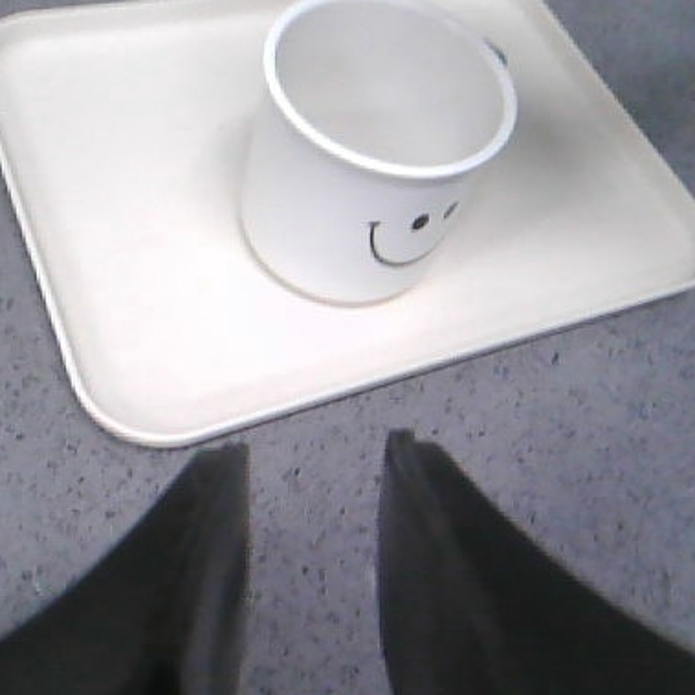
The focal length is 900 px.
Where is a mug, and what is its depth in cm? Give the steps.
Position in the image: (386, 110)
Edges: (271, 269), (437, 8)
Apparent span = √((437 − 271)² + (269 − 8)²) = 309 px
Physical span ≈ 12.0 cm
Depth = focal length × physical span / apparent span = 900 × 12.0 / 309 = 35.0 cm
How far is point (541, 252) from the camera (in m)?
0.411
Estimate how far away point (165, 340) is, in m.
0.344
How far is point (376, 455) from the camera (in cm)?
33.6
